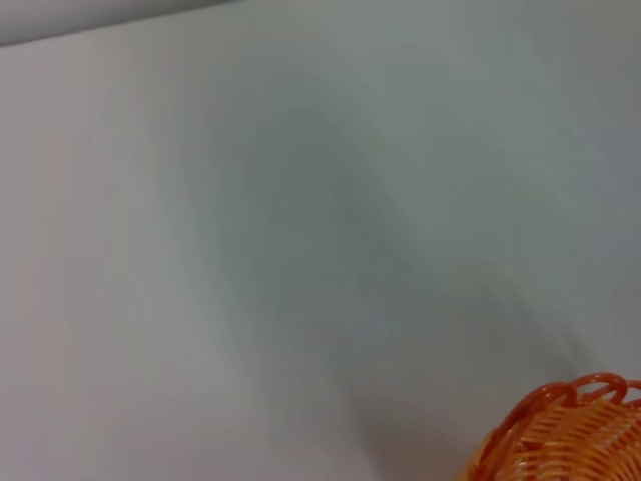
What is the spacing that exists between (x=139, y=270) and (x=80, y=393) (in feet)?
0.193

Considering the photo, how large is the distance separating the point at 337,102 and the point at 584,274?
0.180 metres

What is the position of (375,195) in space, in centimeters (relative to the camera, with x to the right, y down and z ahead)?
(3.4, -2.7, 34.0)

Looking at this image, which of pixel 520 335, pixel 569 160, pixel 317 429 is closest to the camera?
pixel 317 429

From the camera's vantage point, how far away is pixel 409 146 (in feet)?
1.191

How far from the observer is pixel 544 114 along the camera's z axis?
0.413 metres

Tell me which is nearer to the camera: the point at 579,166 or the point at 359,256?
the point at 359,256

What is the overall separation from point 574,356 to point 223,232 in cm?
20.4

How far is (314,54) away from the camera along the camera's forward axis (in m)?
0.368

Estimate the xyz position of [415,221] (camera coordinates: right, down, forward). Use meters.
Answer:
(0.057, -0.012, 0.342)

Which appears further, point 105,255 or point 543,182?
point 543,182

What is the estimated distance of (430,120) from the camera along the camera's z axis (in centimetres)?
37.7

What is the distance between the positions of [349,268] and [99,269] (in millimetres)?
121

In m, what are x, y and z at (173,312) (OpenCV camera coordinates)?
(-0.063, 0.031, 0.277)

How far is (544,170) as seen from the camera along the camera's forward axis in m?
0.392

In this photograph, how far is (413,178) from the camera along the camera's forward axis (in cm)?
35.5

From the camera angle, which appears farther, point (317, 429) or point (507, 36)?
point (507, 36)

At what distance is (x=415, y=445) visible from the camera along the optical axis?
289mm

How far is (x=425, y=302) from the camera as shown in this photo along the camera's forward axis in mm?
323

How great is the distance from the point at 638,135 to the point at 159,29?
0.333 m

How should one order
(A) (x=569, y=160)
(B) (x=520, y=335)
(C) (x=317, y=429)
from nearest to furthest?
1. (C) (x=317, y=429)
2. (B) (x=520, y=335)
3. (A) (x=569, y=160)

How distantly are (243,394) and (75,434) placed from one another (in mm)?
70

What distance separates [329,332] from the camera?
0.298 metres
